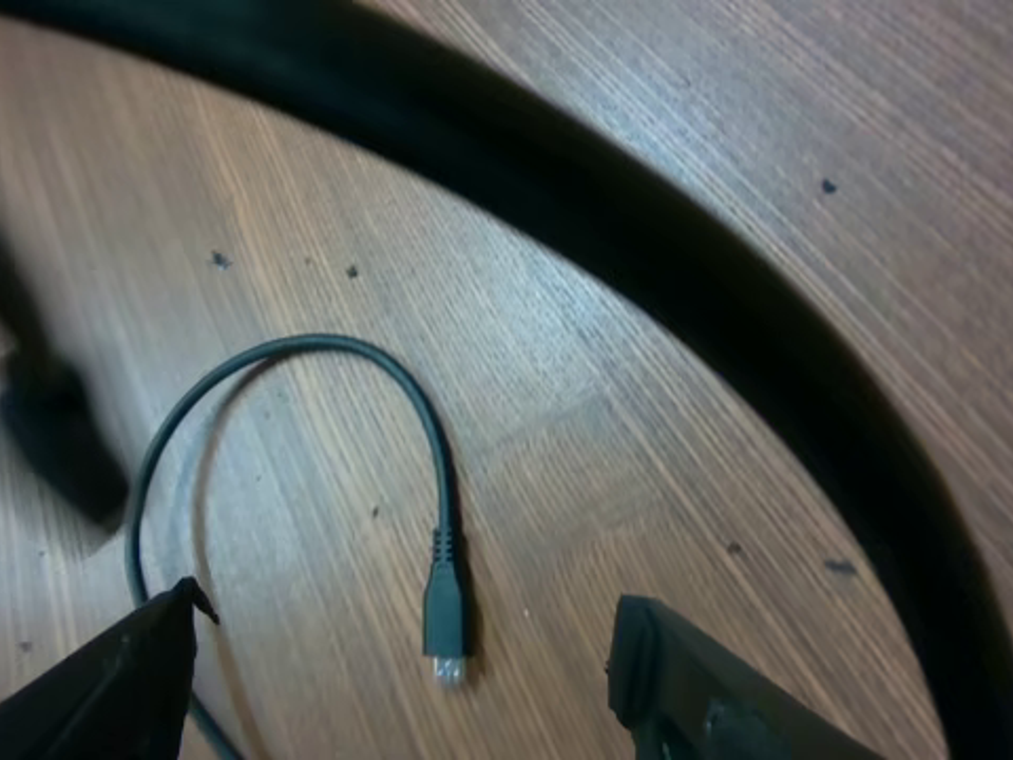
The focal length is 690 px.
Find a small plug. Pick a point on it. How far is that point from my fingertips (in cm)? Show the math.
Where the fingertips would meet: at (411, 629), depth ≈ 9.5 cm
Small plug: at (446, 590), depth ≈ 21.2 cm
Forward = object depth - fingertip depth = 21.2 - 9.5 = 11.7 cm
Right of the fingertips ≈ 1.1 cm
Down from the fingertips ≈ 3.1 cm
Total distance = √(forward² + right² + down²) = √(11.7² + 1.1² + 3.1²) = 12.2 cm
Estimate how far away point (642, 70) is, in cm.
23.1
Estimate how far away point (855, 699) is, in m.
0.164
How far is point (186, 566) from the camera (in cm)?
26.8
